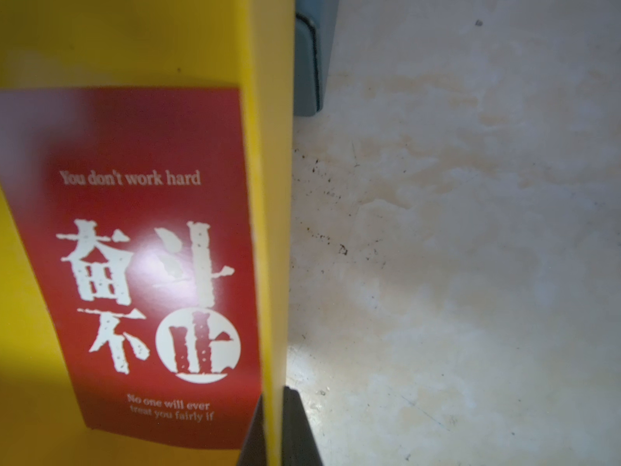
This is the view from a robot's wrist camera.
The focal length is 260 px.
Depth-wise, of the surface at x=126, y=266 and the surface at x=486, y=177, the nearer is the surface at x=126, y=266.
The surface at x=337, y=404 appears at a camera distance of 0.163 meters.
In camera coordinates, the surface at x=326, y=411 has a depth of 0.163 meters.
